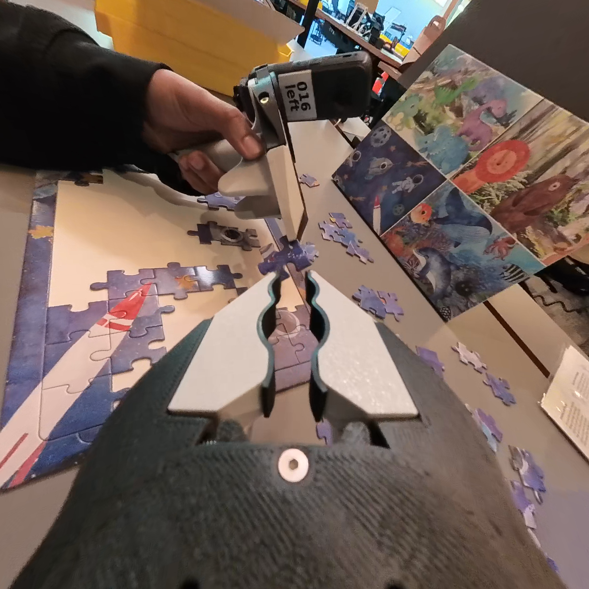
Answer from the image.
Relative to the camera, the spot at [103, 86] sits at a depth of 19cm.
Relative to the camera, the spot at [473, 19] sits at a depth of 34cm.
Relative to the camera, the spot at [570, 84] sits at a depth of 28cm.
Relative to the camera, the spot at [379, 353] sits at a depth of 8cm.
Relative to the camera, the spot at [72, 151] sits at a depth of 21cm.
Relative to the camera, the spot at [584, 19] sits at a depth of 28cm.
